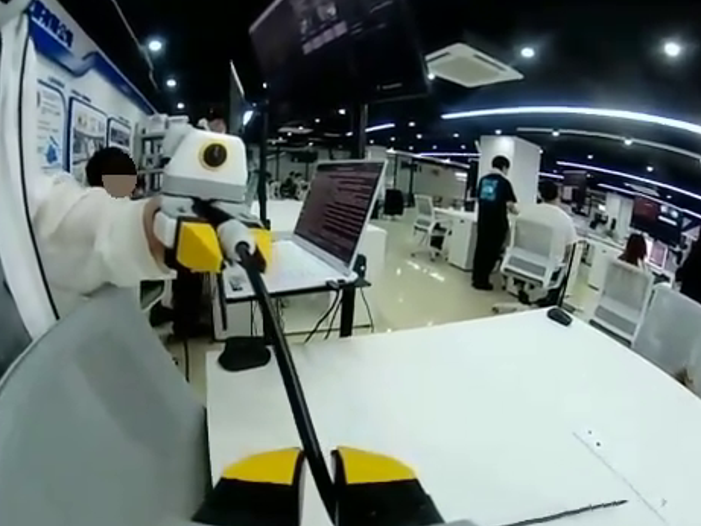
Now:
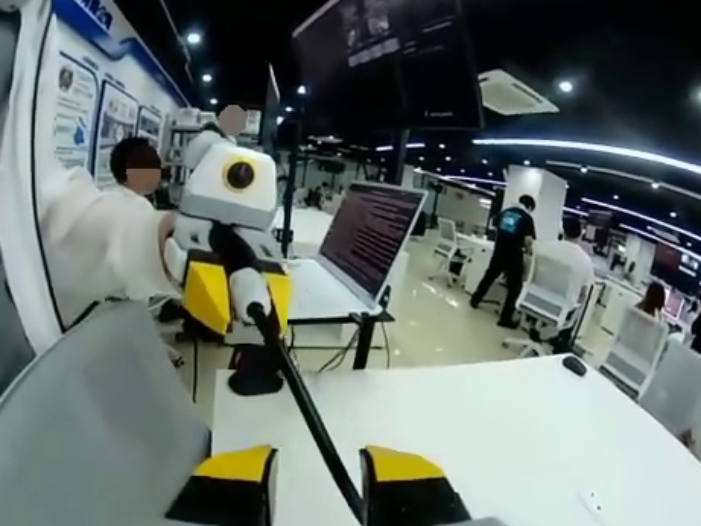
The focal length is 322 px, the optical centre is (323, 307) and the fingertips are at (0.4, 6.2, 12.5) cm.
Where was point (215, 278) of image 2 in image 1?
[205, 232]
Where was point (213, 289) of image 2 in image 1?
[205, 239]
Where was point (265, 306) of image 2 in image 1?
[250, 245]
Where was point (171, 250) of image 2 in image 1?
[160, 222]
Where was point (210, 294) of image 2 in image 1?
[203, 242]
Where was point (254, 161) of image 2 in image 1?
[226, 142]
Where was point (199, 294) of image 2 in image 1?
[193, 245]
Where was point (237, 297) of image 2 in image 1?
[226, 242]
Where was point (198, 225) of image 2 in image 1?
[181, 202]
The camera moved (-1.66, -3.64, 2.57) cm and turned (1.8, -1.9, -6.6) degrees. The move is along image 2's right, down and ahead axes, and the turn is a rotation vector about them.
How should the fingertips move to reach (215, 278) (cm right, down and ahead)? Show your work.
Match in image 1: (205, 232)
Lens distortion: too large to triangulate
Depth ~ 16.8 cm
Right of the camera ~ -5.9 cm
Down from the camera ~ -1.6 cm
Offset = (right, down, depth) - fingertips = (-5.9, -1.6, 16.8) - (0.4, 6.2, 12.5) = (-6.3, -7.8, 4.3) cm
If I closed now, would that point be between the fingertips? no
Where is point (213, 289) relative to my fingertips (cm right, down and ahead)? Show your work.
Match in image 1: (205, 239)
Lens distortion: too large to triangulate
Depth ~ 16.1 cm
Right of the camera ~ -5.8 cm
Down from the camera ~ -0.9 cm
Offset = (right, down, depth) - fingertips = (-5.8, -0.9, 16.1) - (0.4, 6.2, 12.5) = (-6.2, -7.1, 3.6) cm
If I closed now, would that point be between the fingertips? no
